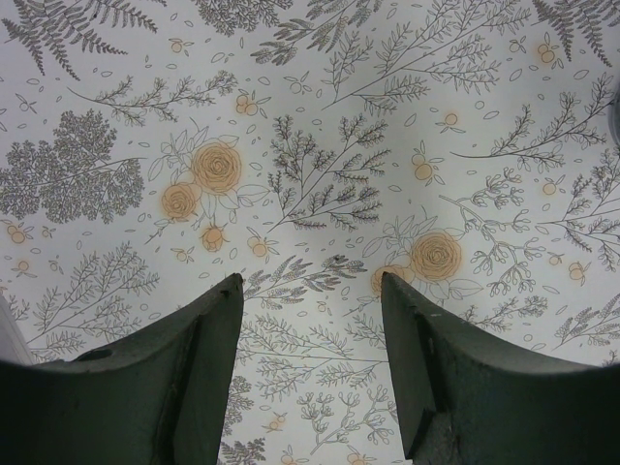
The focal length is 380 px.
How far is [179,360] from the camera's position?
0.261 ft

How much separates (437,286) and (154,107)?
25.7cm

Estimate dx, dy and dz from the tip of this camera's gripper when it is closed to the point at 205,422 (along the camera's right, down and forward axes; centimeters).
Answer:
(-2.7, 3.0, -5.1)

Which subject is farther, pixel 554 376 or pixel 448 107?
pixel 448 107

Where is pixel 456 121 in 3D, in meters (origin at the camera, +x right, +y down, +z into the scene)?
(0.103, -0.082, 0.276)

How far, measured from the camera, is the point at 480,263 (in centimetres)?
29.0

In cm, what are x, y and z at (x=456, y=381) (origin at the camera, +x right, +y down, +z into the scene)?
(2.7, 2.8, 7.1)

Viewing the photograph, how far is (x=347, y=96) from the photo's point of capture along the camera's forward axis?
10.96 inches

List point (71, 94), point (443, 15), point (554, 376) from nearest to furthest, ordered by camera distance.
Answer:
point (554, 376) < point (443, 15) < point (71, 94)

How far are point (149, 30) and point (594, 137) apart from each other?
336mm

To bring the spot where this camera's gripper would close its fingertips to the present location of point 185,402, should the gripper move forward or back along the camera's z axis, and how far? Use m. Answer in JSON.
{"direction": "back", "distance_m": 0.066}

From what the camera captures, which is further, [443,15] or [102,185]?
[102,185]

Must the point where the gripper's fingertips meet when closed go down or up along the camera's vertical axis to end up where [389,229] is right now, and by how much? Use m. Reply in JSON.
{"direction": "up", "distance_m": 0.023}

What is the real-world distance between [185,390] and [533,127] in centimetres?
28.9

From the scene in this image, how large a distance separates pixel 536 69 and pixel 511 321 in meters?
0.188

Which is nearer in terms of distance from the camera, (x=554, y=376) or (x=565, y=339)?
(x=554, y=376)

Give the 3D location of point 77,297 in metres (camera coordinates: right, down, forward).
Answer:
(-0.198, 0.054, 0.314)

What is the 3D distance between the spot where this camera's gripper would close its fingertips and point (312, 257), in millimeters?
148

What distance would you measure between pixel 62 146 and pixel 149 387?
303mm

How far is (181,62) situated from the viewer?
28.2 centimetres

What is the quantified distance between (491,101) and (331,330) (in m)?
0.210

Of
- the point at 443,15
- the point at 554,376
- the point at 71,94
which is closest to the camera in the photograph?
the point at 554,376

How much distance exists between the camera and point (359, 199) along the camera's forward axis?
0.946 feet

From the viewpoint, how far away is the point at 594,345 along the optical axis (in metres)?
0.293

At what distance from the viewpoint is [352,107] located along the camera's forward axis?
0.916 feet

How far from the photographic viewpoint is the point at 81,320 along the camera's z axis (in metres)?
0.316

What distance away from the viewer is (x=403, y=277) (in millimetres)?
295
